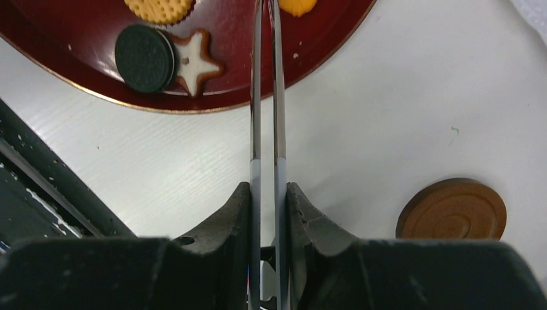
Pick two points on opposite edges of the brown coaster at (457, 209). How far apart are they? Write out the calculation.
True size ≈ 10.0 cm
Edges: (404, 208), (505, 209)
Apparent size = √((505 − 404)² + (209 − 208)²) = 101 px
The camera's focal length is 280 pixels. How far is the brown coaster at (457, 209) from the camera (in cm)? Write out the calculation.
Depth = focal length × true size / apparent size = 280 × 10.0 / 101 = 27.7 cm
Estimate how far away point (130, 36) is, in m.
0.189
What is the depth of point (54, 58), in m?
0.193
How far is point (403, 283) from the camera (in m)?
0.031
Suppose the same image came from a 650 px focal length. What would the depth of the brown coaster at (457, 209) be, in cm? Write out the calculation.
Depth = focal length × true size / apparent size = 650 × 10.0 / 101 = 64.4 cm
